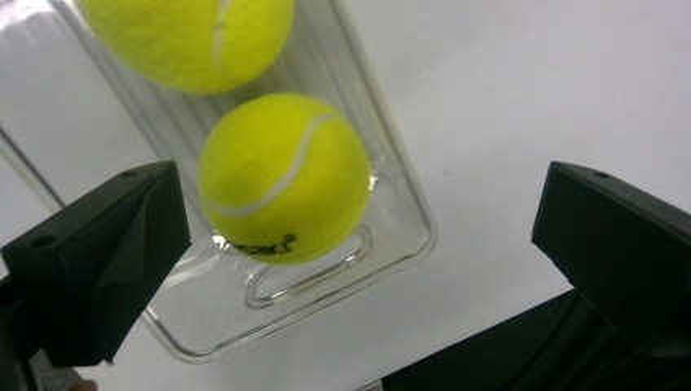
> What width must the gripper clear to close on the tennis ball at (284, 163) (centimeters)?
I'd estimate 6.0 cm.
